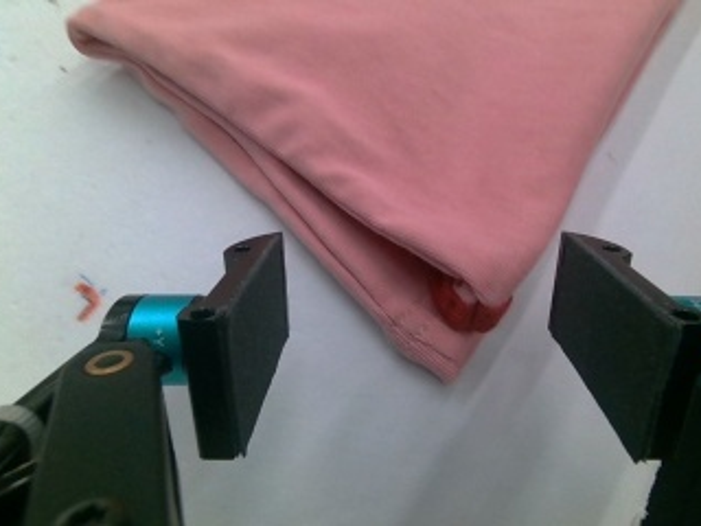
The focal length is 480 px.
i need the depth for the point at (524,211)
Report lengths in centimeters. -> 12.8 centimeters
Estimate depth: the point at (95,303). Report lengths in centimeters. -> 13.4 centimeters
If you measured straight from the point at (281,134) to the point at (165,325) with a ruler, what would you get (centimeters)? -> 7.5 centimeters
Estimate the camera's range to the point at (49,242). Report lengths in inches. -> 5.6 inches
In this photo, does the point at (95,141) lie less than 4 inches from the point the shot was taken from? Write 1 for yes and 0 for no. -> 0
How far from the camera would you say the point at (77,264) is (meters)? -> 0.139 meters
